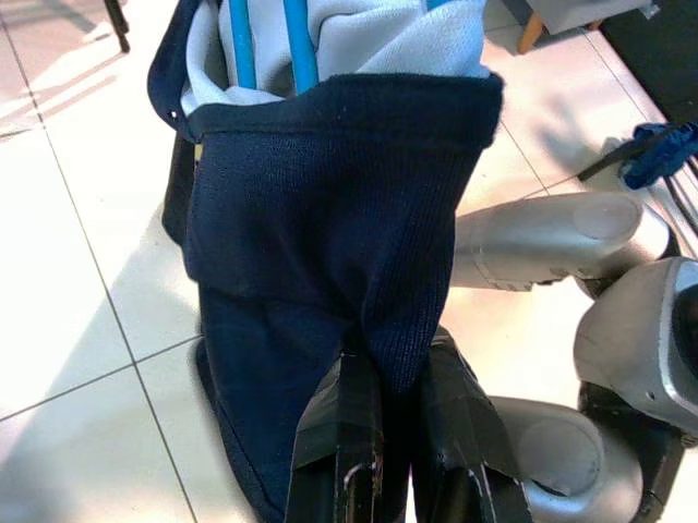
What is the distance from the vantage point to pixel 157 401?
774 mm

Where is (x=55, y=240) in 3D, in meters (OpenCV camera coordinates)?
(-0.540, -0.040, 0.804)

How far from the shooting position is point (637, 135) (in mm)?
1221

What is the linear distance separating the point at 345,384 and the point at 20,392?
86.6cm

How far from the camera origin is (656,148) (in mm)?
1165

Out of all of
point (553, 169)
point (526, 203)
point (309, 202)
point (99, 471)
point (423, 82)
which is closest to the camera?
point (423, 82)

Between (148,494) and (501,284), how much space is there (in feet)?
2.195

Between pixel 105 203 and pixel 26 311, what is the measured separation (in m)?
0.235

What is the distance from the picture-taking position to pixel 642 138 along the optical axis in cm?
120.6

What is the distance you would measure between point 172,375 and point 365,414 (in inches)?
32.07

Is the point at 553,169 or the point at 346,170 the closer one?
the point at 346,170

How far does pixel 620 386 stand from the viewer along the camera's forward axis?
0.292 meters

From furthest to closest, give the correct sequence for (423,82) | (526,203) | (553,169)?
(553,169), (526,203), (423,82)

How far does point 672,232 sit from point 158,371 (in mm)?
781

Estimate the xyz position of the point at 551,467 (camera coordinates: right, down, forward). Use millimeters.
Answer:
(133, 135, 284)

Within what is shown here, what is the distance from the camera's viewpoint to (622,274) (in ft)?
1.152

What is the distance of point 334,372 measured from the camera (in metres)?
0.077

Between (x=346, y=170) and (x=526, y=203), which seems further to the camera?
(x=526, y=203)

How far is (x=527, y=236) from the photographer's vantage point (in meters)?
0.407

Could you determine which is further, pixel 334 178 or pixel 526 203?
pixel 526 203

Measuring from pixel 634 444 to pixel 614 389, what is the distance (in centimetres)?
4.0

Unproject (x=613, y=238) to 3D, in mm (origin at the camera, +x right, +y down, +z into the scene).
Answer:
(212, -19, 347)

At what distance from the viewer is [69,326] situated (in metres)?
0.769
